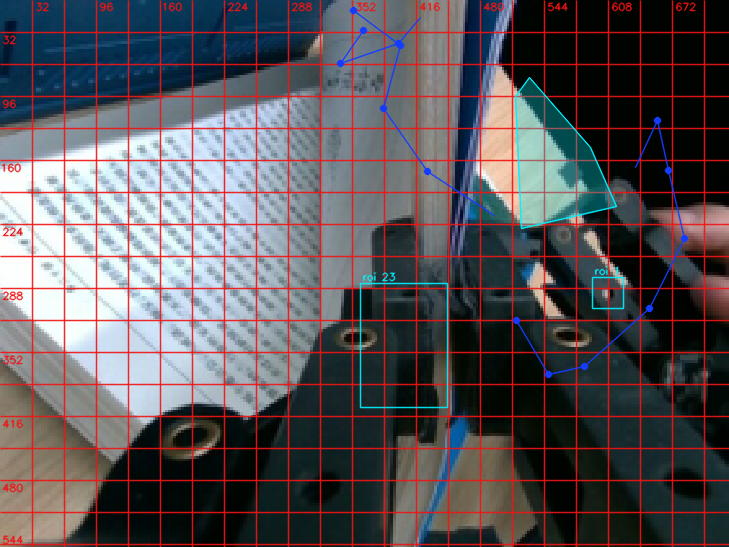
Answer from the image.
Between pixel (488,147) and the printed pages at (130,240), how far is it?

11.2 inches

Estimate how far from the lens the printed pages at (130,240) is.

7.0 inches

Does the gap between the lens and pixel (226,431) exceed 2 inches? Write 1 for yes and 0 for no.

1

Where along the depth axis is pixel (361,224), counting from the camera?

6.9 inches

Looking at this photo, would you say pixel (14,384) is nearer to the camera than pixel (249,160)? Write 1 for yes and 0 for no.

1

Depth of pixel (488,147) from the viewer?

15.1 inches

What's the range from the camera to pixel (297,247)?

8.6 inches

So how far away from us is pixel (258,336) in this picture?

7.5 inches

